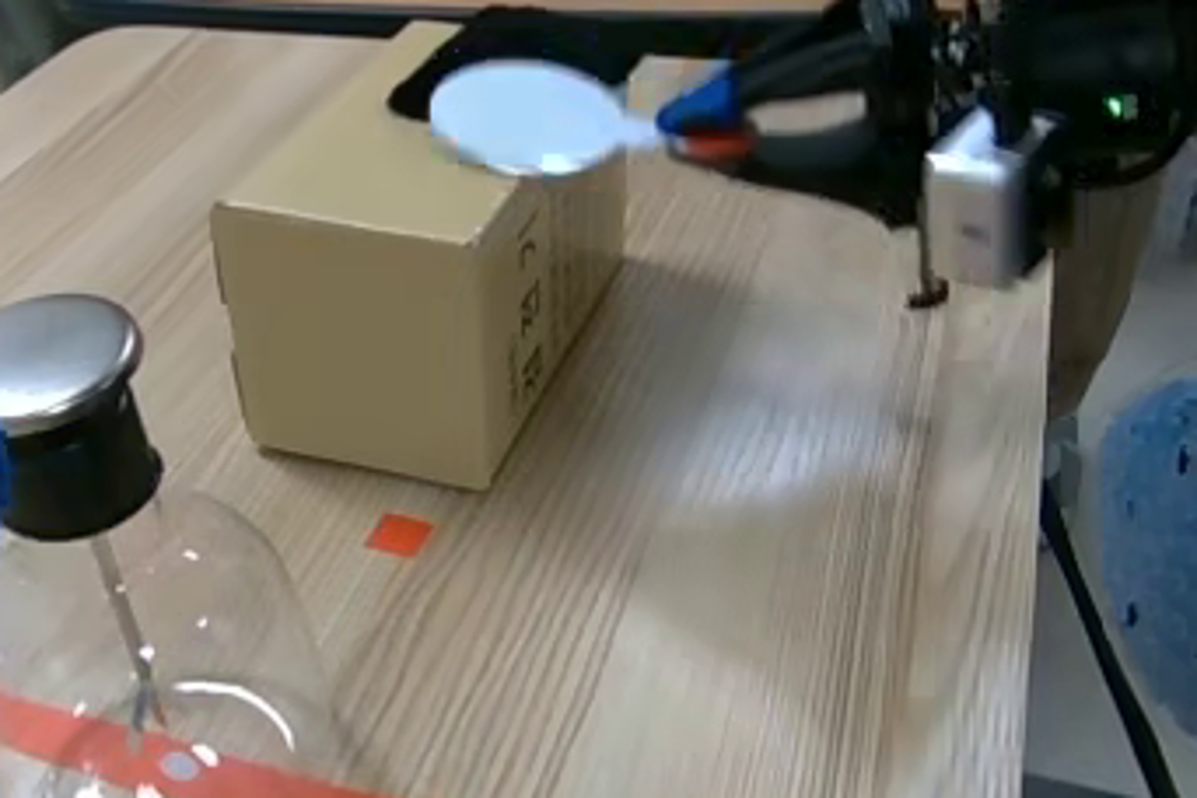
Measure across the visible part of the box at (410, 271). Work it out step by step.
Actual size ≈ 13.9 cm
Endpoints: (248, 174), (558, 359)
Size in the image = √((558 - 248)² + (359 - 174)²) = 361 px
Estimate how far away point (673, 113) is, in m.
0.484
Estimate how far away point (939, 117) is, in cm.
44.1
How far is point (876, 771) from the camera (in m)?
0.384
